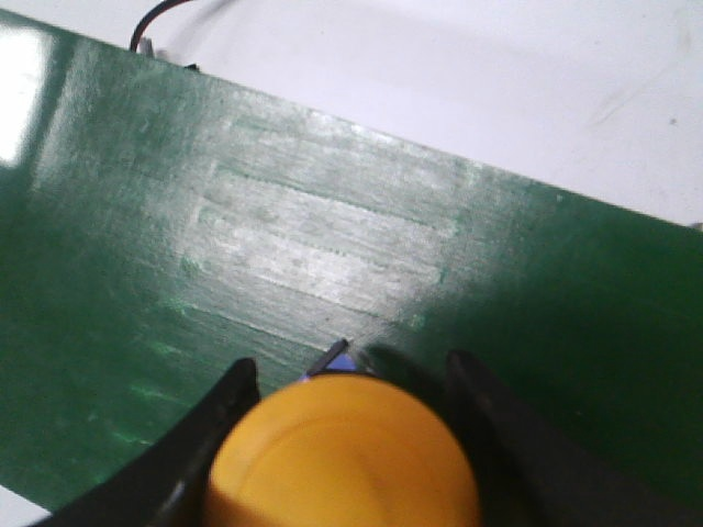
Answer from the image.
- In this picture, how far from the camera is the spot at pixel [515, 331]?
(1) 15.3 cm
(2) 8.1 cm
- 1
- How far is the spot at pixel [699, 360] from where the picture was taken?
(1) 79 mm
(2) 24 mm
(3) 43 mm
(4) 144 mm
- 4
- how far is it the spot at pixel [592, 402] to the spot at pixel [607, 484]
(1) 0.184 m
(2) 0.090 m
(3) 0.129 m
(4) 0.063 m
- 2
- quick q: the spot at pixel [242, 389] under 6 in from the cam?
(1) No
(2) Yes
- 2
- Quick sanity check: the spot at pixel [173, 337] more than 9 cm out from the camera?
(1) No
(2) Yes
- 2
